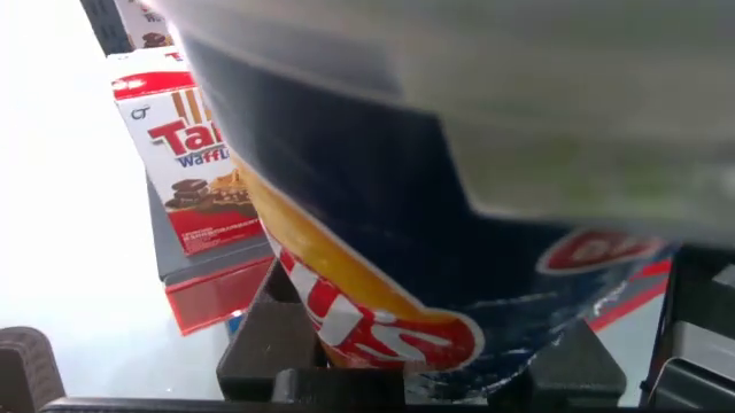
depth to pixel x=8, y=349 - 27.9 cm
